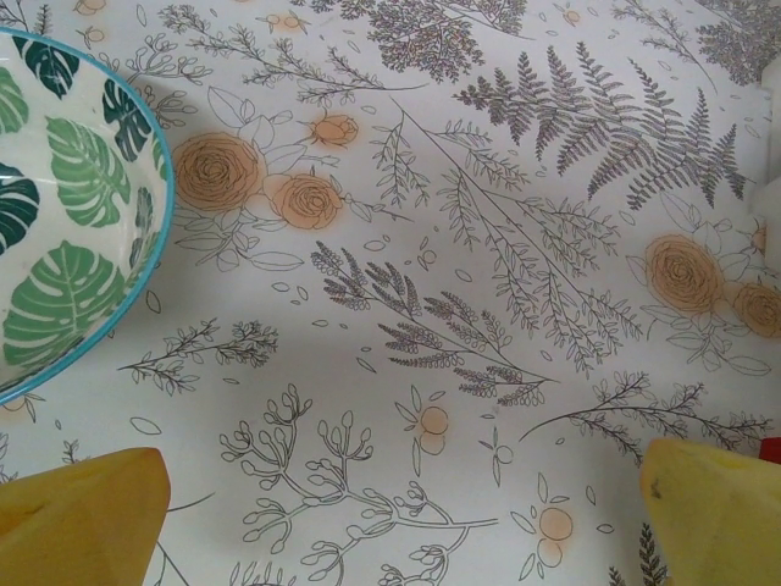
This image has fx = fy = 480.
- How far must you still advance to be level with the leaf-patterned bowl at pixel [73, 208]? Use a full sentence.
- The along-axis distance from the fingertips to the leaf-patterned bowl at pixel [73, 208] works out to 101 millimeters.
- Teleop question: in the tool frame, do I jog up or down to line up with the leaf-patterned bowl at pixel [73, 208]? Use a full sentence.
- For pointing at the leaf-patterned bowl at pixel [73, 208], the required vertical shift in the gripper frame is up.
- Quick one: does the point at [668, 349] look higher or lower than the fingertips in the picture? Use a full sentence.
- In the picture, the point at [668, 349] appears higher than the fingertips.
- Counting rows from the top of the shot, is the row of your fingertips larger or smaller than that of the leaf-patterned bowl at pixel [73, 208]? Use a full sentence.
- The row number is larger for the fingertips.
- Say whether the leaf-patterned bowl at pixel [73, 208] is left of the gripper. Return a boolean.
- true
